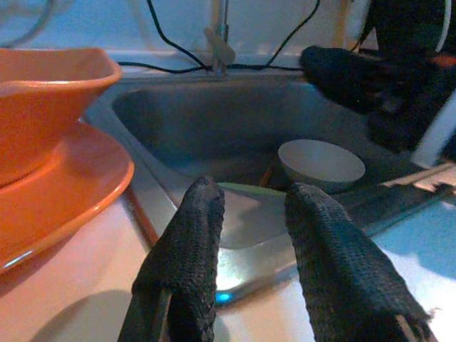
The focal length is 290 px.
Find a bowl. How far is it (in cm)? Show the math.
Location: (317, 163)
Endpoints: (279, 150), (359, 178)
Size in the image = √((359 - 279)² + (178 - 150)²) = 85 px
Physical size ≈ 15.7 cm
Depth = focal length · physical size / size in the image = 290 · 15.7 / 85 = 53.6 cm
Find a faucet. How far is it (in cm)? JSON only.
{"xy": [224, 55], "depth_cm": 50.2}
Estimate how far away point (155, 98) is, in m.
0.447
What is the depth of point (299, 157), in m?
0.573
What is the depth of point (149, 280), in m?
0.061
